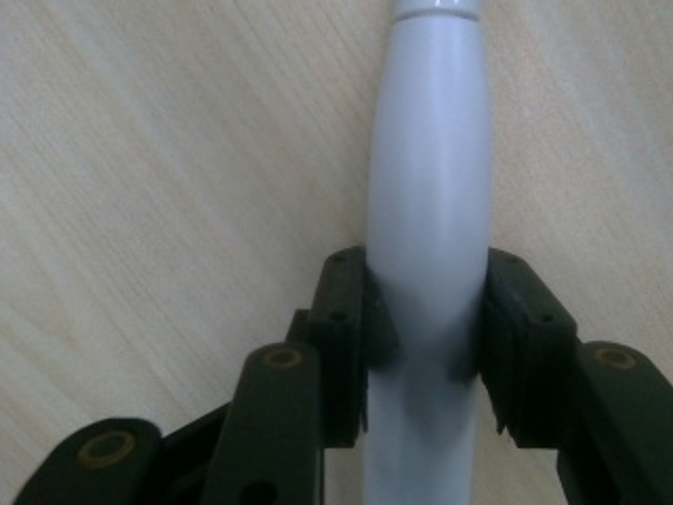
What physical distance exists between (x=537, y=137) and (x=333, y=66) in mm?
49

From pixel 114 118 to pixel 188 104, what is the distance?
0.02m

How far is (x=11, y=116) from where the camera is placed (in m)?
0.11

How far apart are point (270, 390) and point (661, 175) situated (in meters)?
0.10

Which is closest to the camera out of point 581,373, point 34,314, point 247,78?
point 581,373

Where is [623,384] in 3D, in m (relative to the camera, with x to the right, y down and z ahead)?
(0.040, 0.018, 0.059)

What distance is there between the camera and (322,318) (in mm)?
72

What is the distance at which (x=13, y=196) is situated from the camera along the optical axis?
0.12 m

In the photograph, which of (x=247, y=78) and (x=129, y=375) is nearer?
(x=247, y=78)

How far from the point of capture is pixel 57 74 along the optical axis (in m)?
0.11

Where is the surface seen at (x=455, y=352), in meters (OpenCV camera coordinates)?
(0.022, 0.018, 0.083)

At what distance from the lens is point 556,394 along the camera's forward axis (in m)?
0.07

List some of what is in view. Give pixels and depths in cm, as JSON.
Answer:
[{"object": "handle", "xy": [427, 158], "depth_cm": 7.8}]

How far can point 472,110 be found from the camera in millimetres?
79

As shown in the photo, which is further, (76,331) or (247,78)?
(76,331)

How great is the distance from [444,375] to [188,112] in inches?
3.17

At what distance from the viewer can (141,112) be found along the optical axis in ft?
0.36

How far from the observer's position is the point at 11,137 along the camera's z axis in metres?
0.11
